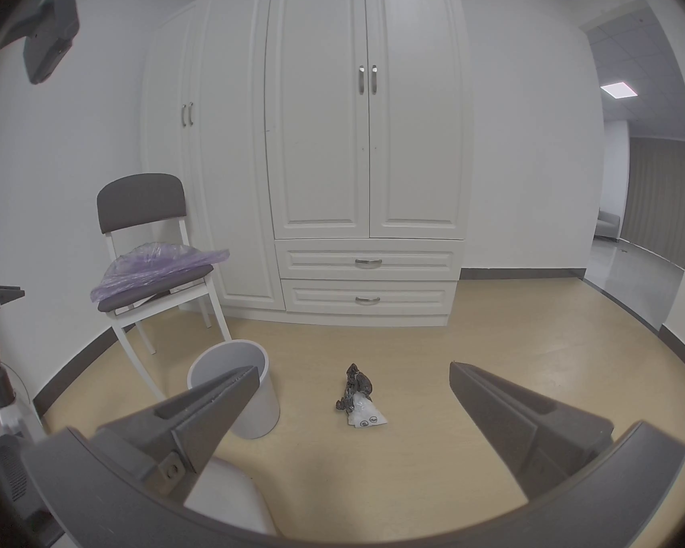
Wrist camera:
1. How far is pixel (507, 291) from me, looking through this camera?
120.5 cm or so.
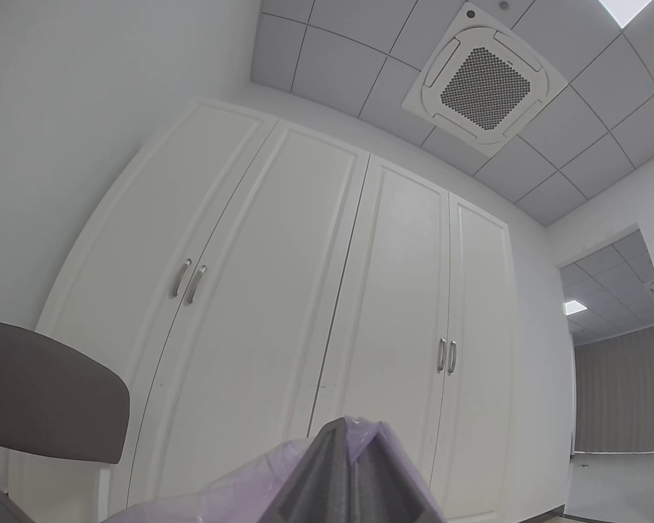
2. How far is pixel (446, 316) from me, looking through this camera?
81.3 cm or so.
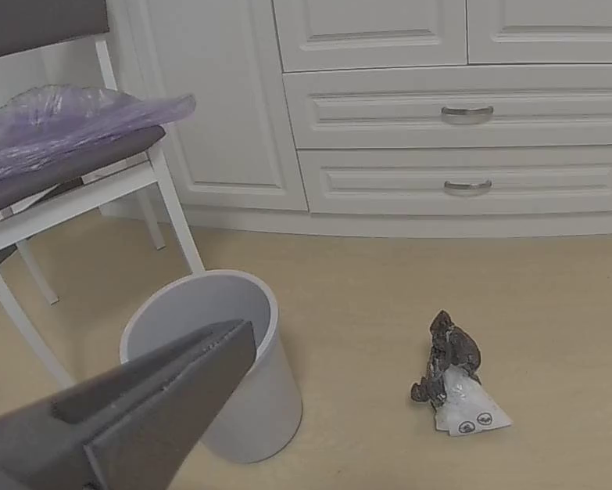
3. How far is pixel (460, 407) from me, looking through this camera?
58.8 cm or so.
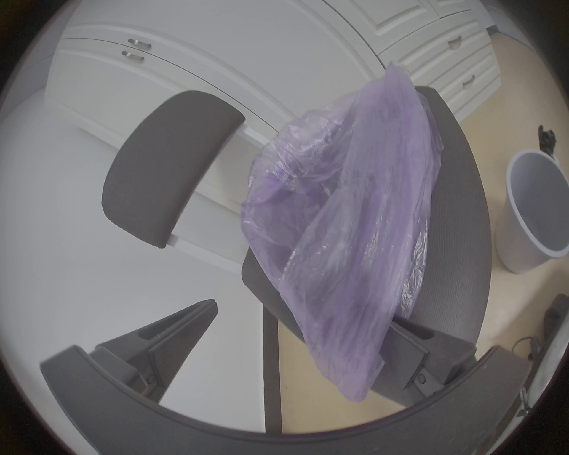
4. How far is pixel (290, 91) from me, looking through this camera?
35.1 cm or so.
